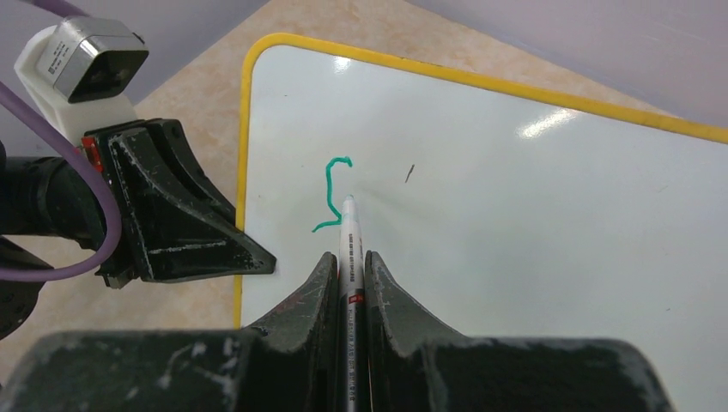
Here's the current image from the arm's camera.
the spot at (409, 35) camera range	55.9cm.
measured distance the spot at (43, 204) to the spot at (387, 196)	21.5cm.
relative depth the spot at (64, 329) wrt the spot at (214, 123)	-11.6cm.
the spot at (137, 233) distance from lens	22.6cm.
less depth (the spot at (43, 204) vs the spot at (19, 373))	The spot at (19, 373).
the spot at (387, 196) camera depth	21.4cm.
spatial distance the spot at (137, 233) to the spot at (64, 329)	25.7cm.
